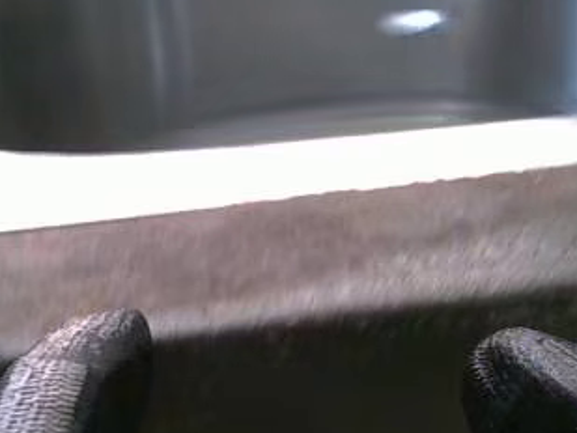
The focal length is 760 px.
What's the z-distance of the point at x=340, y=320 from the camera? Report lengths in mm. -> 119 millimetres
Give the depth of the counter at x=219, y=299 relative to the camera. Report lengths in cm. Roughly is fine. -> 12 centimetres
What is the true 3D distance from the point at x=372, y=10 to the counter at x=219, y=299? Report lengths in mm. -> 523 millimetres
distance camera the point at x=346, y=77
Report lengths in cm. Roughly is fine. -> 63 centimetres
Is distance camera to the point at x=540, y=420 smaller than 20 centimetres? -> yep
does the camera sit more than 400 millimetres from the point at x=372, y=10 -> yep
